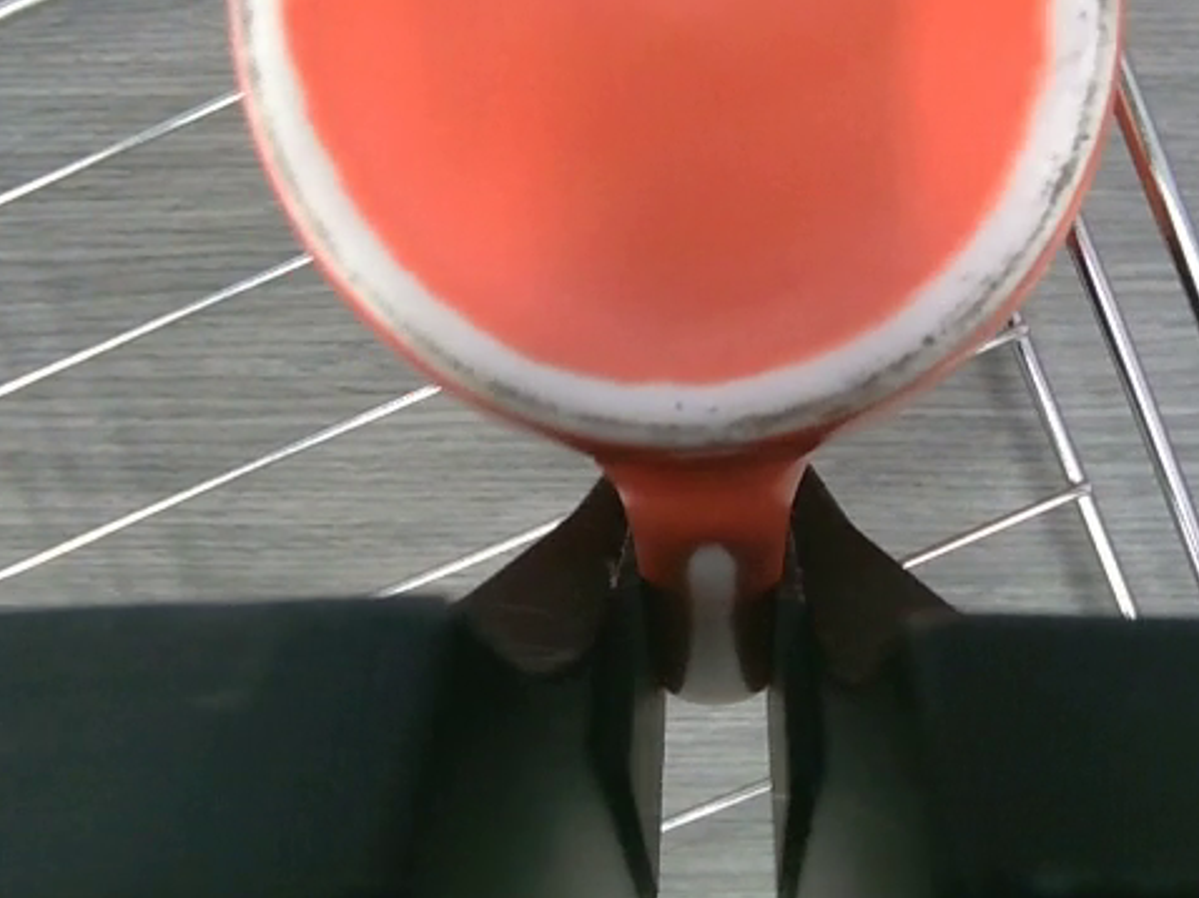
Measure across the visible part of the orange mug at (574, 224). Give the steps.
True size ≈ 5.4 cm
Edges: (294, 224), (1067, 224)
Size in pixels = 1067 − 294 = 773 px
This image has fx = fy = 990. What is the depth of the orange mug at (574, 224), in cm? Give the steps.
Depth = focal length × true size ÷ size in pixels = 990 × 5.4 ÷ 773 = 6.9 cm
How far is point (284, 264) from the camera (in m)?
0.20
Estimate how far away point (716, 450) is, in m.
0.07
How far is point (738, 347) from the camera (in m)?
0.07
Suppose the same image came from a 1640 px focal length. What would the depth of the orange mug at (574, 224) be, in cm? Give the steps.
Depth = focal length × true size ÷ size in pixels = 1640 × 5.4 ÷ 773 = 11.5 cm
